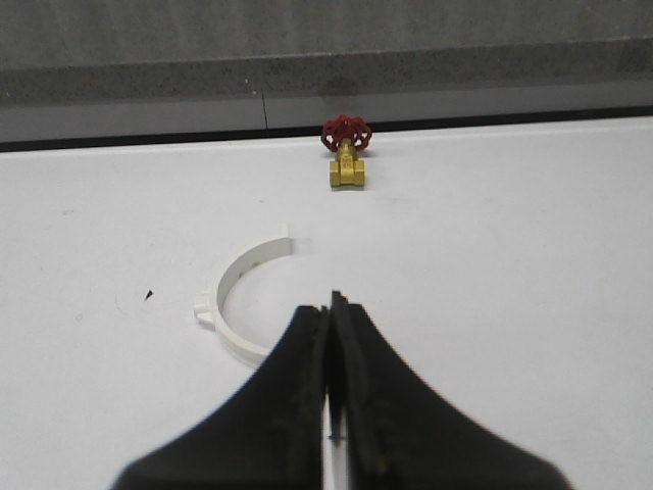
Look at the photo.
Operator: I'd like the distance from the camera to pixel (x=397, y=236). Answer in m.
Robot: Approx. 0.437m
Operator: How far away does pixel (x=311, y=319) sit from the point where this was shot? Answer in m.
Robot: Approx. 0.115m
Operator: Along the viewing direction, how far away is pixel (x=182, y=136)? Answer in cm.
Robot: Approx. 57.1cm
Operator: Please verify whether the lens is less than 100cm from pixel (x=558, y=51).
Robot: Yes
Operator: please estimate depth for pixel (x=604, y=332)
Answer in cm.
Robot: Approx. 34.9cm
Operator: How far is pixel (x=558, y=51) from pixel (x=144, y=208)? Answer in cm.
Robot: Approx. 44.1cm
